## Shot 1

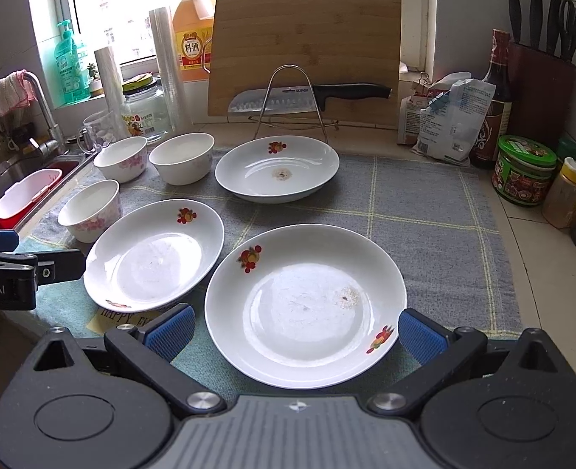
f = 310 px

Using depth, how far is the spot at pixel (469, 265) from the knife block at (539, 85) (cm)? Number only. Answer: 34.3
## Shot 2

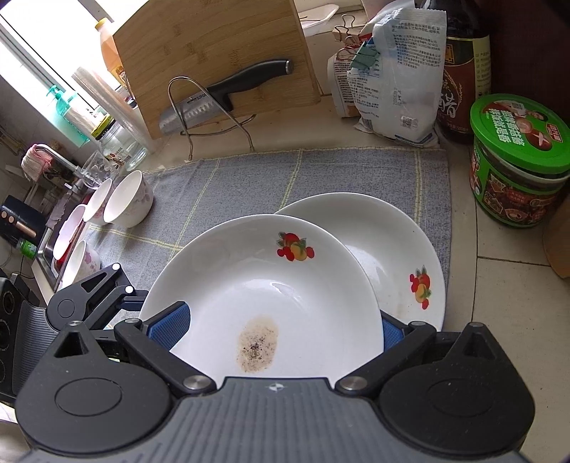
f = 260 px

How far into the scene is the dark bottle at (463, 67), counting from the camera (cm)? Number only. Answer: 14.9
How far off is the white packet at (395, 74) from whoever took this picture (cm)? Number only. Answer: 19.8
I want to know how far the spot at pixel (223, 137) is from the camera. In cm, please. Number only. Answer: 43.5
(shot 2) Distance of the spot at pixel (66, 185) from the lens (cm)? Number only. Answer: 73.0
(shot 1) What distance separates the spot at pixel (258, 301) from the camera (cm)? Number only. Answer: 30.4
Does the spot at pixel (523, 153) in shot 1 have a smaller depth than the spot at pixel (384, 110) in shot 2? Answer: no
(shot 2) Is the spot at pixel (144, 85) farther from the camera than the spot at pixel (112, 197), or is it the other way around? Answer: spot at pixel (112, 197)
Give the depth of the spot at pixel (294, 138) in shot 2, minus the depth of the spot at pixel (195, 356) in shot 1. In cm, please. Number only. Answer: 8.0
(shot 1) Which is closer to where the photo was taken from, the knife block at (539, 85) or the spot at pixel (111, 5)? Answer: knife block at (539, 85)
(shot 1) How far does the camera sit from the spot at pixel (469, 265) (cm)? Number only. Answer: 31.7
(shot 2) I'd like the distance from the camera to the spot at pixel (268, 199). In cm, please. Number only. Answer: 31.0
